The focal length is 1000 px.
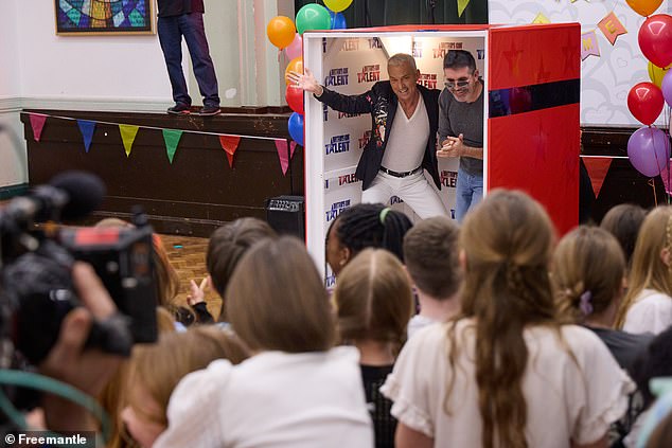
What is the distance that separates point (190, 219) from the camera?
7.80 m

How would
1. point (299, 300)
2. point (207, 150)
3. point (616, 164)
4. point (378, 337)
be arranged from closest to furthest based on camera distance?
1. point (299, 300)
2. point (378, 337)
3. point (616, 164)
4. point (207, 150)

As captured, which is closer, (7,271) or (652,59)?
(7,271)

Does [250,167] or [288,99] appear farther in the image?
[250,167]

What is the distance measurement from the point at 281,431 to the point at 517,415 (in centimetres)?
48

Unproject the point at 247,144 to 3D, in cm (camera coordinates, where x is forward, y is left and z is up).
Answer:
(738, 65, 58)

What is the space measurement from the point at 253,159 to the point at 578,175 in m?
2.61

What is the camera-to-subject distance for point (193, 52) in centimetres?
748

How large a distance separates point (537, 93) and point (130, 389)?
372cm

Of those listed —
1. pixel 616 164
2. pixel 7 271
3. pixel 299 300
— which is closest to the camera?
pixel 7 271

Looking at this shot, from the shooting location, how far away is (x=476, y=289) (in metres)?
1.96

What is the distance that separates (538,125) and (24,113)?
505cm

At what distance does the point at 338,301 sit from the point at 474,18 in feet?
17.0

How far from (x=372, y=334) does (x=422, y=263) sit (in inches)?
11.4

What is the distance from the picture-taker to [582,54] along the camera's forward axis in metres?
6.55

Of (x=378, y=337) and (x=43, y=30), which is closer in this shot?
(x=378, y=337)

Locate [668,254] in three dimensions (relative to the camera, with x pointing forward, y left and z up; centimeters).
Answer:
(270, -89, -8)

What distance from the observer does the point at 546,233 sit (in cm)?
194

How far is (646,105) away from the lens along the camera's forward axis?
18.0ft

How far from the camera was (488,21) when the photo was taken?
7.04m

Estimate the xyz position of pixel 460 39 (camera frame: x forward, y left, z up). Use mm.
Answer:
(5730, -711, 1053)

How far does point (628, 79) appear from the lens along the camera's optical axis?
6.39 meters

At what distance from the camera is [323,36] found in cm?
519
